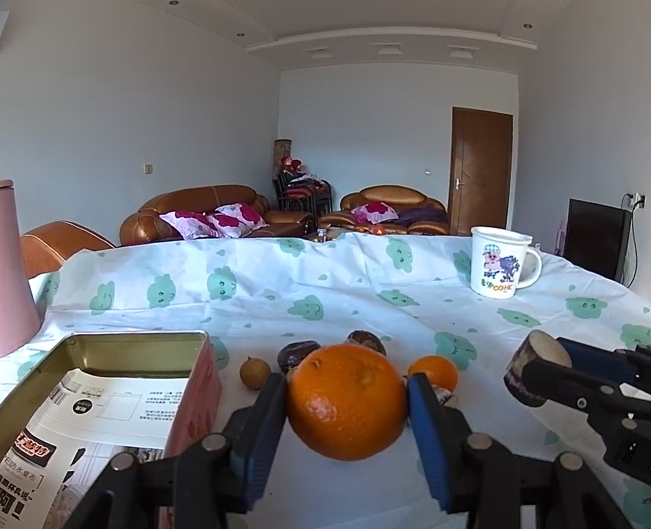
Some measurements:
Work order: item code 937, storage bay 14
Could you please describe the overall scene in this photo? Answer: A table with a white cloth patterned with green shapes stands in a living room, holding fruit, a mug and a few containers. Dark robotic gripper parts reach in from the bottom and right edges. Behind the table are brown leather sofas with pink and white cushions, a wooden door and a dark screen near the right wall.
Taking depth into account, what's the distance between point 532,384 and the open pink tin at pixel 93,359? Answer: 0.33 metres
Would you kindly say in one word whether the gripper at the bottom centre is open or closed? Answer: Open
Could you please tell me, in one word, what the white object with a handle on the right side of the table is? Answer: Mug
Need the camera-distance difference: point 563,182 minus point 512,466. Answer: 2.44 metres
Distance from point 237,229 to point 177,229? Answer: 0.58 metres
Where along the depth axis is point 575,321, counting from the camera? Answer: 0.33 metres
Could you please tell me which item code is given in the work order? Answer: The item code given is 937.
